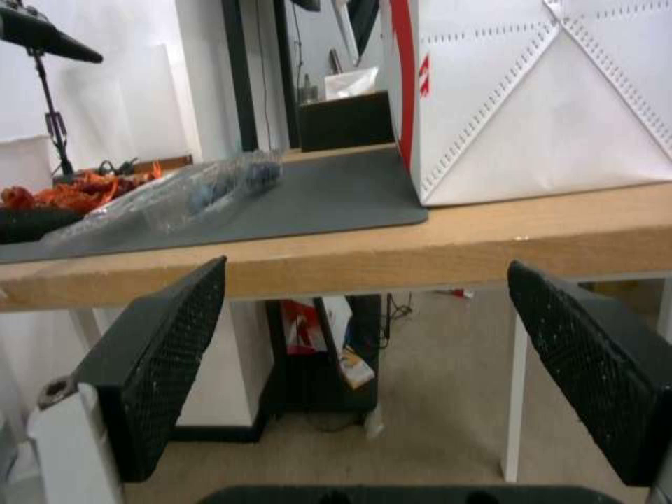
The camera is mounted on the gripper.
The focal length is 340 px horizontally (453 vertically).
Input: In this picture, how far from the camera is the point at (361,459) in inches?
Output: 42.7
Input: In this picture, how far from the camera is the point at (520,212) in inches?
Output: 9.9
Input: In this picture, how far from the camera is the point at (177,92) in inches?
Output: 34.7
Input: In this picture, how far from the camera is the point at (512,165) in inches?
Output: 10.6
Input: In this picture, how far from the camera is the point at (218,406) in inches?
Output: 46.7
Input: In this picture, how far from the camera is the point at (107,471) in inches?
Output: 2.4
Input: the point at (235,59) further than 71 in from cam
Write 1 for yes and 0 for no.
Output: 0
